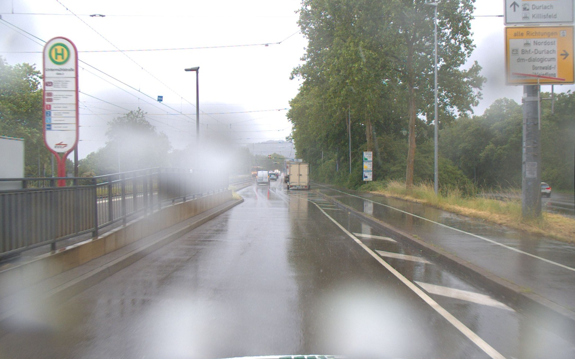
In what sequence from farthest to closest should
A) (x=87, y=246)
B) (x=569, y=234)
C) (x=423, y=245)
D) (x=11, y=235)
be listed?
(x=569, y=234), (x=423, y=245), (x=87, y=246), (x=11, y=235)

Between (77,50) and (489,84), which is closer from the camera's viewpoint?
(77,50)

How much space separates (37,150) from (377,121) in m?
38.5

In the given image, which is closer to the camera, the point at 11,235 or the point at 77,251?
the point at 11,235

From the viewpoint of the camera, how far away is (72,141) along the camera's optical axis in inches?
304

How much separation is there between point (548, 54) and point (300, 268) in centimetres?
1036

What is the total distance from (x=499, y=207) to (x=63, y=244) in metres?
15.5

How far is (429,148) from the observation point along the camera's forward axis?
140 ft

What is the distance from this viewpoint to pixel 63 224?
6.87 metres

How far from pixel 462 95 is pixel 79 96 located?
10847 millimetres

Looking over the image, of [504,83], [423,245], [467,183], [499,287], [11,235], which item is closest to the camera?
[11,235]

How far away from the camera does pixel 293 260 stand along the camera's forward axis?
28.5 ft

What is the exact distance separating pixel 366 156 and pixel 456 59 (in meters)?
24.9

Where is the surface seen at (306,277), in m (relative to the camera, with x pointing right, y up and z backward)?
(0.22, -1.43, -7.18)

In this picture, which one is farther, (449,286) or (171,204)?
(171,204)

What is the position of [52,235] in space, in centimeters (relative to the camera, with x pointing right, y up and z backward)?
(-326, -76, -658)

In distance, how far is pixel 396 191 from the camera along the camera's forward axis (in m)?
31.4

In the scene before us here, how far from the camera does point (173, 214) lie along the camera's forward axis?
41.9 feet

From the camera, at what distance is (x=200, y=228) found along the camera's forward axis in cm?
1348

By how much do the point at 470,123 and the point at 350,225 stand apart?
25.1 meters

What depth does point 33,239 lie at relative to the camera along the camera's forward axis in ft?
19.8

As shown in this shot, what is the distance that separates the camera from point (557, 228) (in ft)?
43.9

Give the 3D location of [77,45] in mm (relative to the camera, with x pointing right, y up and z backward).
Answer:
(-3508, 2049, -7906)
